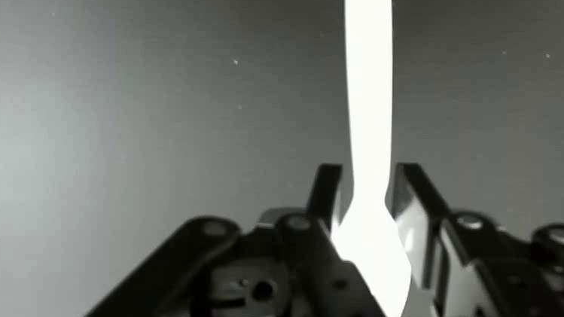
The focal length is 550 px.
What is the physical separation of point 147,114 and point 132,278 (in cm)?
14.8

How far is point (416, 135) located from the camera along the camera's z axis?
28.7cm

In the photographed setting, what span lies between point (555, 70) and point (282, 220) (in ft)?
0.689

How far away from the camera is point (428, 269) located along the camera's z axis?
0.134 meters

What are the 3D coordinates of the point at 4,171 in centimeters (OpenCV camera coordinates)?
(-12.7, 0.6, 25.0)

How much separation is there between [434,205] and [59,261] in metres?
0.226

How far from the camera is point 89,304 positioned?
32.4cm

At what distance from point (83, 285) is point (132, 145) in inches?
4.16

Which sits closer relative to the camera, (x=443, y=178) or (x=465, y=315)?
(x=465, y=315)

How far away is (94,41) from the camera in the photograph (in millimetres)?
217

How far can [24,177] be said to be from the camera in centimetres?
25.5

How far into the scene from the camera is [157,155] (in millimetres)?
262

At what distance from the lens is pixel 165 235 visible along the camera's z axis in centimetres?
29.9

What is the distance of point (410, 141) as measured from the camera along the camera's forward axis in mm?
288

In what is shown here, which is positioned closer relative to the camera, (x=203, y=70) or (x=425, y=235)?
(x=425, y=235)

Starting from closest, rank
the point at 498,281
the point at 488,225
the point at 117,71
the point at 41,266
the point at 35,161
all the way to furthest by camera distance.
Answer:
1. the point at 498,281
2. the point at 488,225
3. the point at 117,71
4. the point at 35,161
5. the point at 41,266

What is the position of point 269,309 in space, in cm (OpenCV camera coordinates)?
(-0.3, 3.3, 12.3)

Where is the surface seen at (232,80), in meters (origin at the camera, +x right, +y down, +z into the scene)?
(-0.022, -0.034, 0.242)

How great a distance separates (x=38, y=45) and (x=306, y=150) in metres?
0.132

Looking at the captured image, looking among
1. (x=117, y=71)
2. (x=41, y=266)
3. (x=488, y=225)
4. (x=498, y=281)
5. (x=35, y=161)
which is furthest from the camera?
(x=41, y=266)

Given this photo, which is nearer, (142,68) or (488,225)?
(488,225)

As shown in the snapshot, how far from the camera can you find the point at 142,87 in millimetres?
235

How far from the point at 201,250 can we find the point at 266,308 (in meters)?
0.021
